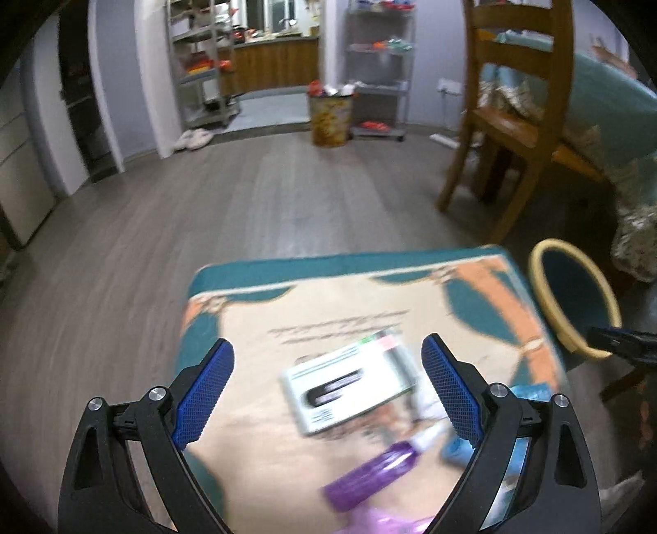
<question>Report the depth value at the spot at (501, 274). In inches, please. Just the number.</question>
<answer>13.2</answer>
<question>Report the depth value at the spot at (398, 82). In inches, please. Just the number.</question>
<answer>42.8</answer>
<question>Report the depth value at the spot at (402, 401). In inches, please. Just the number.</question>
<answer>9.1</answer>
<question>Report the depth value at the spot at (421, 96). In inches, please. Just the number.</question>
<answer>49.1</answer>
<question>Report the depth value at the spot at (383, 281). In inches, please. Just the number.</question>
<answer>13.0</answer>
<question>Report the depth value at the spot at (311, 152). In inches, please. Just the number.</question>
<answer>46.1</answer>
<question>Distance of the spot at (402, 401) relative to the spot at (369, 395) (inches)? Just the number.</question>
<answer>1.7</answer>
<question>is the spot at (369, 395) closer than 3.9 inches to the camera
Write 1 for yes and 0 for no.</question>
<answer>0</answer>
